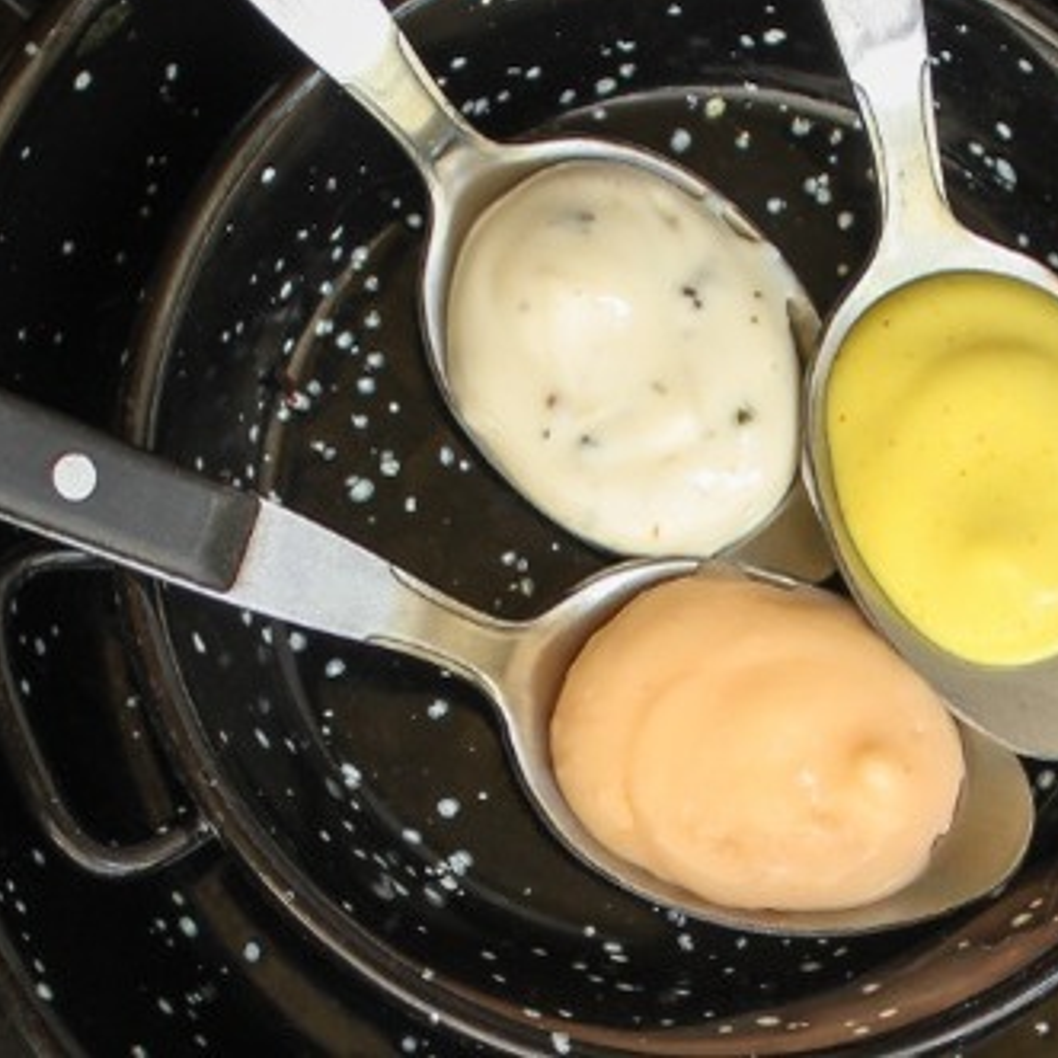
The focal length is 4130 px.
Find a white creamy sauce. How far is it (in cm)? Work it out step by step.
Location: (628, 359)
Opposite edges: (519, 186), (736, 538)
Apparent size = sqrt((736 - 519)**2 + (538 - 186)**2) = 414 px
Actual size ~ 5.0 cm
Distance from the camera = focal length * actual size / apparent size = 4130 * 5.0 / 414 = 49.9 cm
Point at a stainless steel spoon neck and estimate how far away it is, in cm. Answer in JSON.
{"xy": [886, 65], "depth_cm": 49.4}
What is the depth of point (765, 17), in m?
0.522
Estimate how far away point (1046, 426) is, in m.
0.494
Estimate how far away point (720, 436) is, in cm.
50.2
